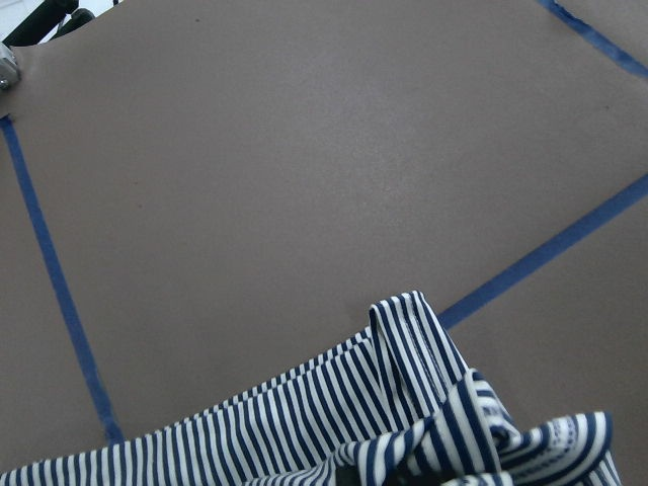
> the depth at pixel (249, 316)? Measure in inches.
Roughly 11.4 inches.
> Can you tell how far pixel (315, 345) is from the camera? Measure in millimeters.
Roughly 273 millimeters.
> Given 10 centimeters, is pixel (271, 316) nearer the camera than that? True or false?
False.
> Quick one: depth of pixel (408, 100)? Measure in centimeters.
Roughly 32.6 centimeters.
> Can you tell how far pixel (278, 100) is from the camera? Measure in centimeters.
Roughly 35.0 centimeters.
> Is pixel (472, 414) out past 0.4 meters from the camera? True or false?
False.
